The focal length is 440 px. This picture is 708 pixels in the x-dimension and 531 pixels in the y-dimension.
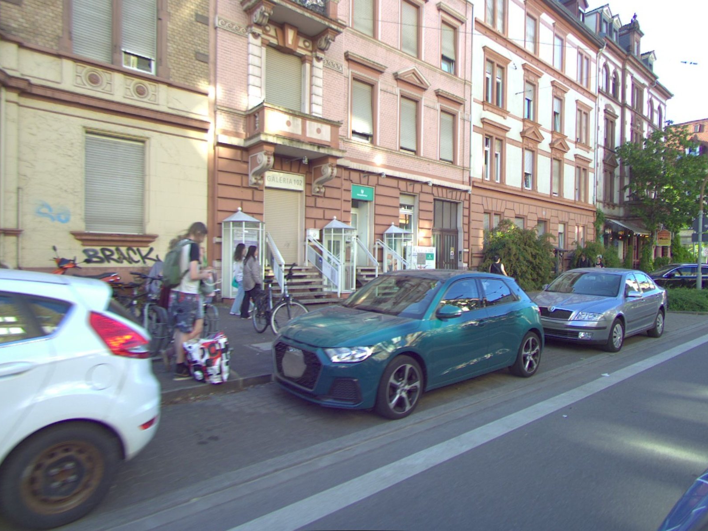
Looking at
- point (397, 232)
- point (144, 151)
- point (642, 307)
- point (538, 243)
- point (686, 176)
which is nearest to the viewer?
point (642, 307)

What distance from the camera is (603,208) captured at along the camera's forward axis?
2882 centimetres

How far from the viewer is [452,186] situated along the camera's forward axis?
18.9 m

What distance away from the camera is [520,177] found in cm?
2251

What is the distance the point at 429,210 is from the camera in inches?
705

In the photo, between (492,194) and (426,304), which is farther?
(492,194)

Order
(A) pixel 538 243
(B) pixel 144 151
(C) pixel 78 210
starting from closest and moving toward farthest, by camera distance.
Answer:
(C) pixel 78 210 < (B) pixel 144 151 < (A) pixel 538 243

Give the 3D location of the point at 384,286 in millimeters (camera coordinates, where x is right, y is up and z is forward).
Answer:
(388, -245, 5465)

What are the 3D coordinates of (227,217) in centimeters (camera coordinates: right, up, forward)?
(-336, 122, 1168)

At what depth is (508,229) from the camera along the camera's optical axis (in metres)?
21.7

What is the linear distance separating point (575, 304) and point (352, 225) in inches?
384

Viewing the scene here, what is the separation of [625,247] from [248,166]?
1167 inches

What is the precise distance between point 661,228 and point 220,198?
102 feet

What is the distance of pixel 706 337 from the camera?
9.22 m

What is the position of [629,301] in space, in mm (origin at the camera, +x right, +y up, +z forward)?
(5148, -644, 8150)

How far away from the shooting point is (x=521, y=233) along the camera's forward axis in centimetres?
2030

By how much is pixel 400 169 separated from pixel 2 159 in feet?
38.6

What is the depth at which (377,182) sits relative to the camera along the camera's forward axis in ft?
52.7

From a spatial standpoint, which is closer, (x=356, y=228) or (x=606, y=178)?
(x=356, y=228)

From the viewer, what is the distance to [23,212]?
368 inches

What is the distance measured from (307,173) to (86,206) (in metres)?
6.21

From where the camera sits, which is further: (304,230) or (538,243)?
(538,243)

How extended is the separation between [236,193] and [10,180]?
5.01 metres
